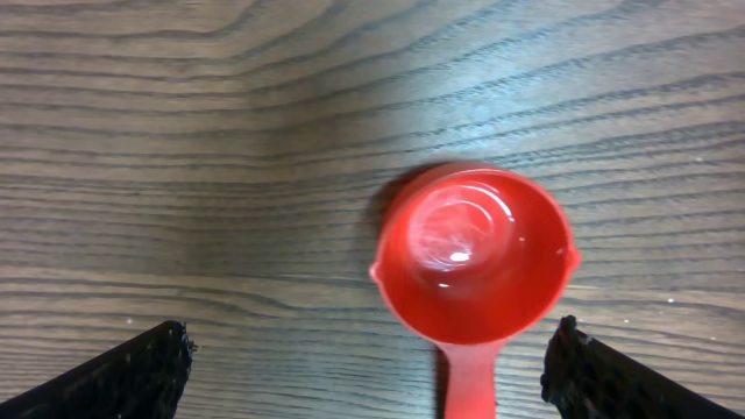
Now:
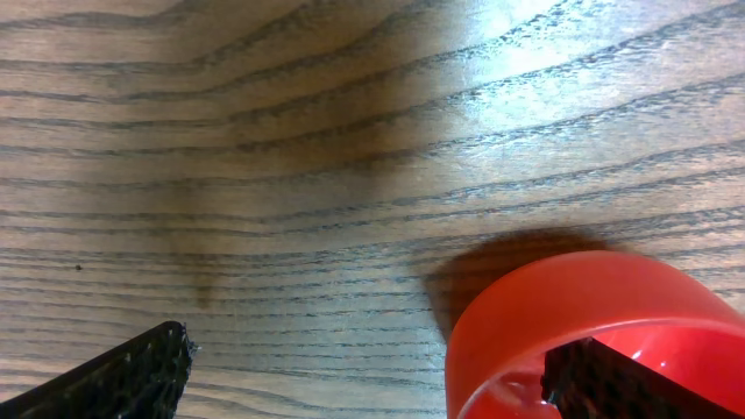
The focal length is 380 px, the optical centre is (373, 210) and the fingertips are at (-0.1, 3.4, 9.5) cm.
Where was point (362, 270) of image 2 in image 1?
[328, 193]
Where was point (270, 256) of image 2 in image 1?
[268, 184]
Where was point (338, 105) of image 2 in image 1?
[317, 85]
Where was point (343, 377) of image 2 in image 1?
[314, 280]
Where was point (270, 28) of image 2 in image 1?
[278, 40]
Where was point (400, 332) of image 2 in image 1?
[353, 241]
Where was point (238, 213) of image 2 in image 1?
[250, 153]
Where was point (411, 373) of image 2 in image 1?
[361, 275]
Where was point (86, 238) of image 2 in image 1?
[146, 171]
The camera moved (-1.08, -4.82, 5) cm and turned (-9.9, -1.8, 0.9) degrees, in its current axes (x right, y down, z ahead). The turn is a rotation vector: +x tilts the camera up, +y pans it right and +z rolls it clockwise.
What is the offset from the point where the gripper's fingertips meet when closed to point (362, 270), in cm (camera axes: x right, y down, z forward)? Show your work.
Same point in image 1: (328, 193)
Lens distortion: small
With the camera's turn undone = (328, 193) rotated by (9.9, 1.8, -0.9) degrees = (338, 127)
Shift in y = 127 - 270 = -143 px
Pixels from centre = 127 - 210 = -83 px
Depth = (focal length * move down - pixels from centre * move ahead) / shift = (380 * (-4.82) - (-83) * 5) / (-143) = (-1831.6 - (-415)) / (-143) = -1416.6 / (-143) = 9.9 cm
Right of the camera = (x - centre x) * depth / focal length = (362 - 373) * 9.9 / 380 = -0.3 cm
Down from the camera = (y - centre y) * depth / focal length = (270 - 210) * 9.9 / 380 = 1.6 cm
From the fingertips = (right, down, depth) - fingertips = (-0.3, 1.6, 9.9) - (-0.1, 3.4, 9.5) = (-0.2, -1.8, 0.4) cm
If I closed now, would that point be between the fingertips? maybe
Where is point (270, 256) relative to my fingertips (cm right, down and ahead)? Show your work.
Same point in image 1: (268, 184)
Lens distortion: small
With the camera's turn undone = (268, 184) rotated by (9.9, 1.8, -0.9) degrees = (277, 119)
Shift in y = 119 - 256 = -137 px
Pixels from centre = 119 - 210 = -91 px
Depth = (focal length * move down - pixels from centre * move ahead) / shift = (380 * (-4.82) - (-91) * 5) / (-137) = (-1831.6 - (-455)) / (-137) = -1376.6 / (-137) = 10.0 cm
Right of the camera = (x - centre x) * depth / focal length = (270 - 373) * 10.0 / 380 = -2.7 cm
Down from the camera = (y - centre y) * depth / focal length = (256 - 210) * 10.0 / 380 = 1.2 cm
From the fingertips = (right, down, depth) - fingertips = (-2.7, 1.2, 10.0) - (-0.1, 3.4, 9.5) = (-2.6, -2.2, 0.5) cm
If I closed now, would that point be between the fingertips? maybe
